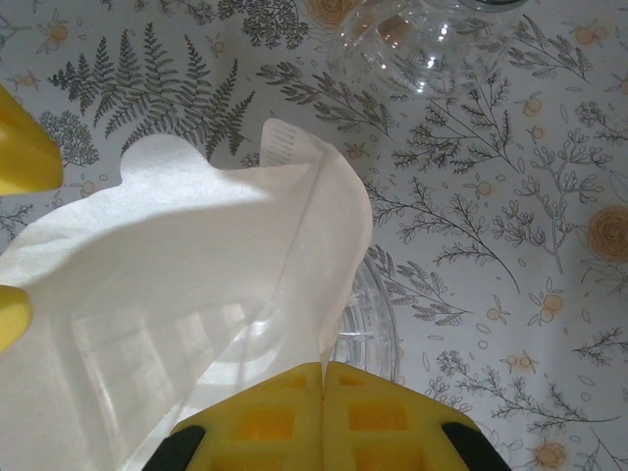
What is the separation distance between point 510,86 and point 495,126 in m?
0.031

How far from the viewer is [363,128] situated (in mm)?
278

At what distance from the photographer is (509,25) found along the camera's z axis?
0.273m

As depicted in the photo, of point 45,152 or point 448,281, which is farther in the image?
point 448,281

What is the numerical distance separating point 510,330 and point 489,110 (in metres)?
0.158

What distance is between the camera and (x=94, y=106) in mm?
288

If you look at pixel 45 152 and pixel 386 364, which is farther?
pixel 386 364

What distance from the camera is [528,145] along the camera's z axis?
271 mm

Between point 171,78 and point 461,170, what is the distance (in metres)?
0.225

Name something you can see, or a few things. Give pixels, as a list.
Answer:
- white coffee filter [196, 285]
- clear glass dripper [378, 329]

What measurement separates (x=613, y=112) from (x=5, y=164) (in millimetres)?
344

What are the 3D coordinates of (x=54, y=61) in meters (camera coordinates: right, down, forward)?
(-0.201, -0.133, 0.291)

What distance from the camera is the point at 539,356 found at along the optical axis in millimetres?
268

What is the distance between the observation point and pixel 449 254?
0.895ft

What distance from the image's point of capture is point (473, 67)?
0.274m

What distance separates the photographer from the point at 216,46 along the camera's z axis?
0.932 ft

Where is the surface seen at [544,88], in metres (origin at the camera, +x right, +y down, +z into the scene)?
(0.163, -0.105, 0.271)
